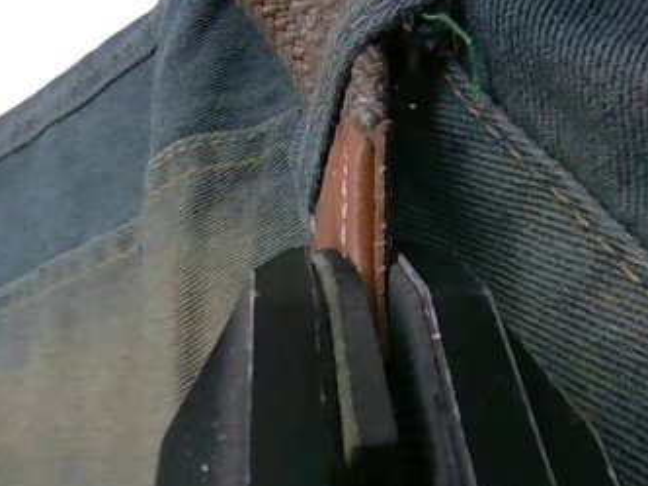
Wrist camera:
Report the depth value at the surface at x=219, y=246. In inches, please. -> It's 5 inches away.
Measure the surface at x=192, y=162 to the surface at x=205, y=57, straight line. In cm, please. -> Somewhere around 2 centimeters.
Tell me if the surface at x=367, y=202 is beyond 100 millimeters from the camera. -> No
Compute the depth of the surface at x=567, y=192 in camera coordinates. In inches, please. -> The surface at x=567, y=192 sits about 4 inches away.
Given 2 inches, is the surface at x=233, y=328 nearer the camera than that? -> No
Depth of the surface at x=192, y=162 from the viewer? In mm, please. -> The surface at x=192, y=162 sits about 138 millimeters away.
